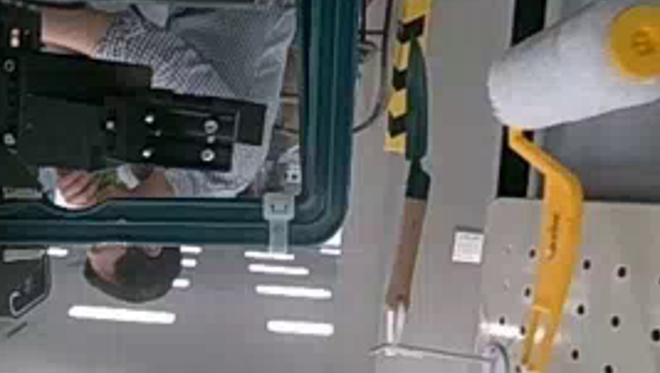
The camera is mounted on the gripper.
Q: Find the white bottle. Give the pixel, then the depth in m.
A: white bottle not visible
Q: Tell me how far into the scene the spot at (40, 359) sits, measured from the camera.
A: 3.25 meters
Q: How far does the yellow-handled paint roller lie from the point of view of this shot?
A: 0.22 meters
